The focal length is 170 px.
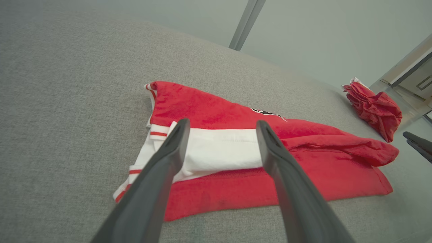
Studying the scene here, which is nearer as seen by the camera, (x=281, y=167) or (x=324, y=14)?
(x=281, y=167)

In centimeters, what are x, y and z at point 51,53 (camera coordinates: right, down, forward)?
(-21.5, -8.1, 20.1)

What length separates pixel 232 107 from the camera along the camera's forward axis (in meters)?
0.23

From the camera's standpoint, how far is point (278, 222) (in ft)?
0.61

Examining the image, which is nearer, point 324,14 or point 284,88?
point 284,88

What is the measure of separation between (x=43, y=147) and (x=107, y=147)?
2.06 inches

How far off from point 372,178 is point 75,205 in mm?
419

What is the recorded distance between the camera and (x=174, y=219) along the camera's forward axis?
14.7 centimetres

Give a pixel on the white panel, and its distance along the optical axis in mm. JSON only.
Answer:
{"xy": [222, 152], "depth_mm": 164}

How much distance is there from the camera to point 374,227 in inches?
9.48

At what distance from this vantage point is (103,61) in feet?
0.73

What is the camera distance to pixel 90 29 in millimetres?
262

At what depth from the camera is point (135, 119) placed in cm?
18.7

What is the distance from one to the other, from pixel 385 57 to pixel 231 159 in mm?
1193

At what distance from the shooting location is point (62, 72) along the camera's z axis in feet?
0.62

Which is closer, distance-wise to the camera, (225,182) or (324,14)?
(225,182)

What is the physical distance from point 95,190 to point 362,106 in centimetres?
58.2

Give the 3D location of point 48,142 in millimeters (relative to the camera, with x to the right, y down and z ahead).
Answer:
(-155, 24, 142)
